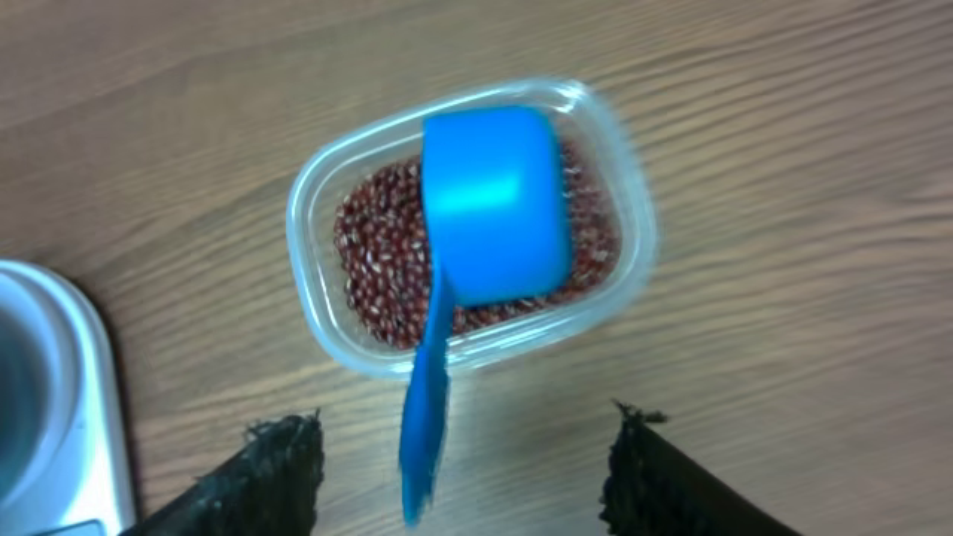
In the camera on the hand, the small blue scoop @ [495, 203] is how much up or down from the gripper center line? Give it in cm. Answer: Moving 1.7 centimeters up aligns it.
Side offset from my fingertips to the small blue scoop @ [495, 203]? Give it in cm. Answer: 0.8 centimeters right, more or less.
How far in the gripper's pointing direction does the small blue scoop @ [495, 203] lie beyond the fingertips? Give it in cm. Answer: Still 10.2 centimeters.
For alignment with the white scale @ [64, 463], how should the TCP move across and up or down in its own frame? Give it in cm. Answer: I'd say 22.6 centimeters left and 13.8 centimeters down.
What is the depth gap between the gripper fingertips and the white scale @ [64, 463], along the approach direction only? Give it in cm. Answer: Something like 12.2 centimeters.
